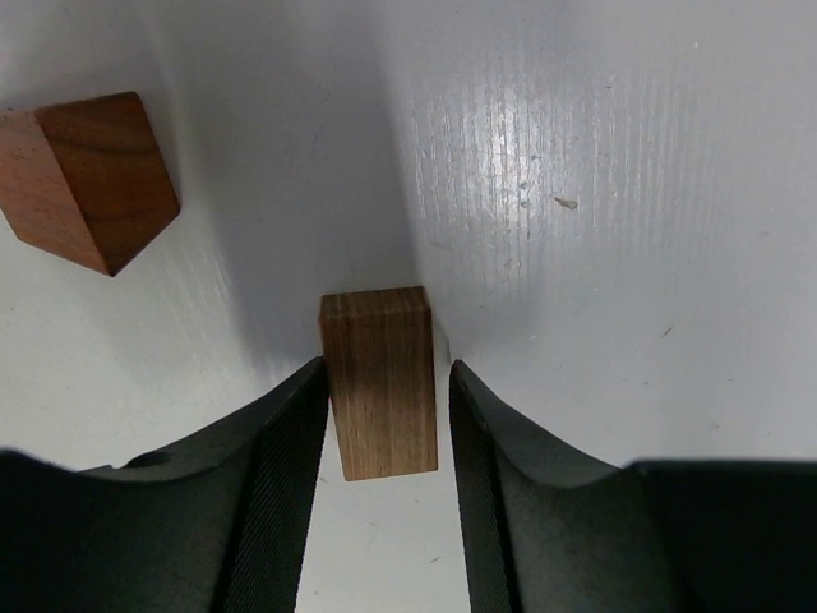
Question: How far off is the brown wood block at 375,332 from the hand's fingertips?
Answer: 1.8 cm.

